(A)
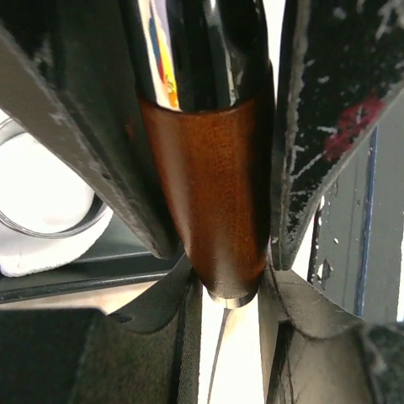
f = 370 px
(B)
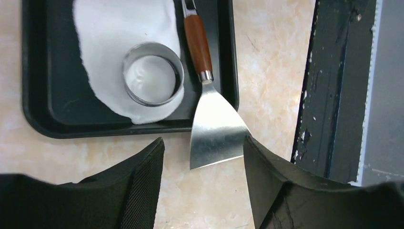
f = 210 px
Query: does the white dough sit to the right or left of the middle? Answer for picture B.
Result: left
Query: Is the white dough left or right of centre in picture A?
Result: left
